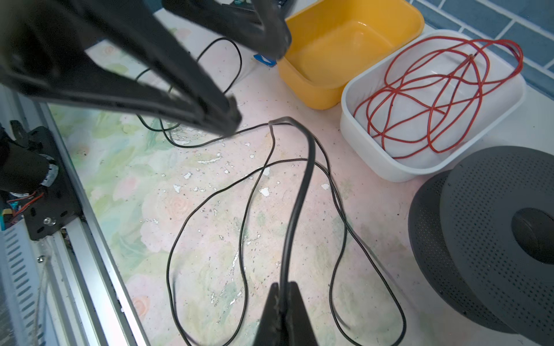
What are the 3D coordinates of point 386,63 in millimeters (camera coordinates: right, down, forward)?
(161, -170, 302)

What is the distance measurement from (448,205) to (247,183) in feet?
0.848

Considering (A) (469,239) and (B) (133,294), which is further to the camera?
(B) (133,294)

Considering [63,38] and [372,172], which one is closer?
[63,38]

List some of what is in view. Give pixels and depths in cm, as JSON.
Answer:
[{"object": "grey spool", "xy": [479, 210], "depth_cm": 21.5}, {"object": "yellow bin", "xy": [345, 45], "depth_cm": 39.9}]

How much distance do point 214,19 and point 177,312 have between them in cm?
30.4

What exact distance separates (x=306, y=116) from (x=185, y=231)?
266 millimetres

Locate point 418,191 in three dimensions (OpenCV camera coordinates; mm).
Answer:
(206, 14, 295)

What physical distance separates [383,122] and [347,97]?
8.9 centimetres

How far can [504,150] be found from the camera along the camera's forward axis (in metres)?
0.237

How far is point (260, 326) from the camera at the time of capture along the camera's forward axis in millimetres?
68

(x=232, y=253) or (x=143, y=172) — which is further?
(x=143, y=172)

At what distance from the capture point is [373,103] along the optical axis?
34.8 cm

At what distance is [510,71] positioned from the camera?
28.1 centimetres

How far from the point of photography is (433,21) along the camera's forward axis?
43.6cm

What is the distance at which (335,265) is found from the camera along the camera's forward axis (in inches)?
10.45

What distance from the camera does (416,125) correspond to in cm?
32.8

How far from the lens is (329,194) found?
0.299 m
